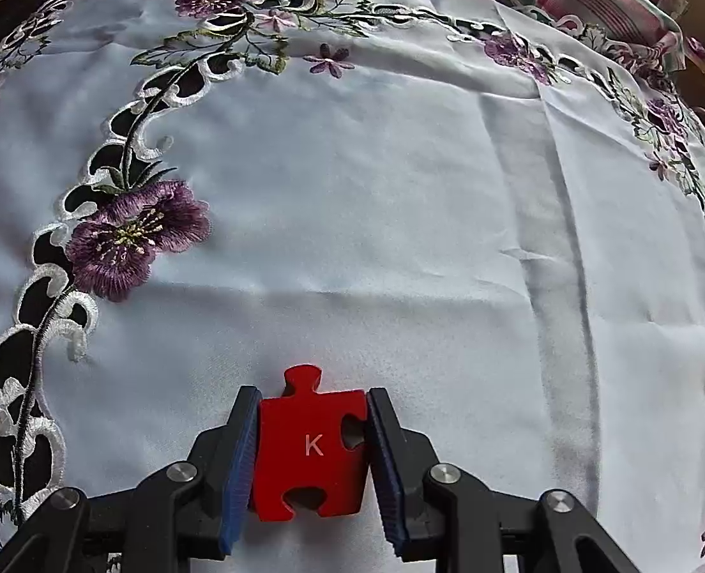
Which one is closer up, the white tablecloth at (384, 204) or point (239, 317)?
Point (239, 317).
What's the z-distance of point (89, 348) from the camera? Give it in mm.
~114 mm.
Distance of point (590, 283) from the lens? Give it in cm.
~16.6 cm.
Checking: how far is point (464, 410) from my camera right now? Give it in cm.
~13.1 cm.
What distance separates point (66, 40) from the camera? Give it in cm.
~18.1 cm.
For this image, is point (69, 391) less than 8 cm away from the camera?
No.
